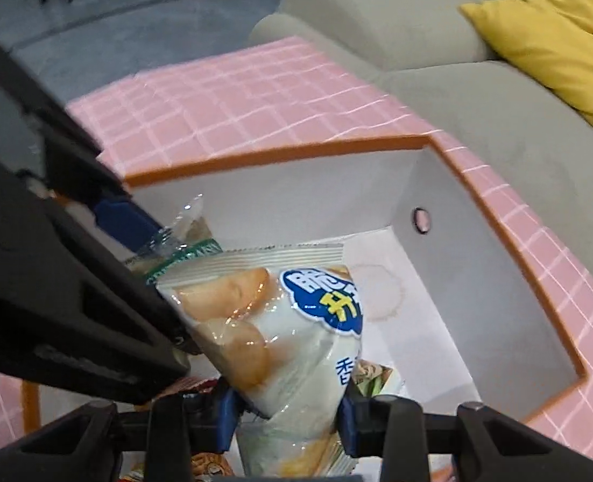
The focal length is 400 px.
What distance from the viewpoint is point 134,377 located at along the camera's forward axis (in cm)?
8.5

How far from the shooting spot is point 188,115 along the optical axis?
1.466ft

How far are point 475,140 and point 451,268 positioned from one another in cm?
30.9

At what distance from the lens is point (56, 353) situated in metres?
0.067

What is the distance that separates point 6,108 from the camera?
0.103 m

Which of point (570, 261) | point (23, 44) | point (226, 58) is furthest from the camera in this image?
point (23, 44)

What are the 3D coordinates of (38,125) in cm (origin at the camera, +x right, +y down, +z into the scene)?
(-8.9, -4.3, 11.6)

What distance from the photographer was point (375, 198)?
0.342 m

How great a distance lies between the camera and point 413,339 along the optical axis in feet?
1.034

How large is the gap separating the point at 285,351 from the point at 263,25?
0.803 m

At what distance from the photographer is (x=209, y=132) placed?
43.5 centimetres

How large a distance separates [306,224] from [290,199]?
40mm

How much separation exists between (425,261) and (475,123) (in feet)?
1.109

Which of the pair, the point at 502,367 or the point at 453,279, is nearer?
the point at 502,367

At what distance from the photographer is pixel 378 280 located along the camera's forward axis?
1.140 ft

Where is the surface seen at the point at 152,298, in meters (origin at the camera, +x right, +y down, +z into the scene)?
(-0.041, 0.016, 0.109)

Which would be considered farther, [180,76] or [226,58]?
[226,58]

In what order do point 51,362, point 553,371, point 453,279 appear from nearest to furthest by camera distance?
1. point 51,362
2. point 553,371
3. point 453,279

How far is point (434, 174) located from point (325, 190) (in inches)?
3.47

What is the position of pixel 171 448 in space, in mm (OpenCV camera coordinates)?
(-24, 39, 67)

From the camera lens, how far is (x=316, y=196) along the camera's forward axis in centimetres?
31.4

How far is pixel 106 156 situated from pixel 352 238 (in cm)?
27.4

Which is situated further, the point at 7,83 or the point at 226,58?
the point at 226,58
